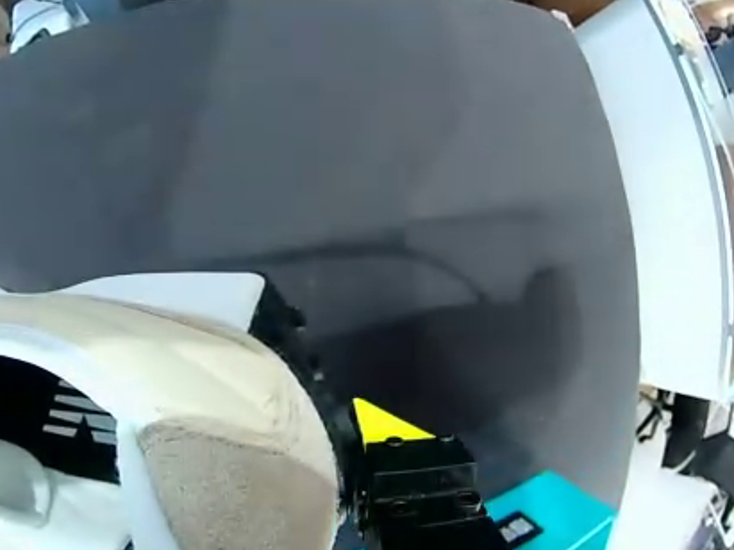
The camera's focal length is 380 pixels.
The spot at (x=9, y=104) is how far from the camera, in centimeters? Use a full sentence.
The depth of the spot at (x=9, y=104) is 23.3 centimeters.
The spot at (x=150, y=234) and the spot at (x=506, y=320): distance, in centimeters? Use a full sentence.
The spot at (x=150, y=234) and the spot at (x=506, y=320) sit about 37.2 centimeters from each other.
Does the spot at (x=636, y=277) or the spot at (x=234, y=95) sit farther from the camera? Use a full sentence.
Of the pair the spot at (x=636, y=277) and the spot at (x=234, y=95), the one farther out is the spot at (x=636, y=277).
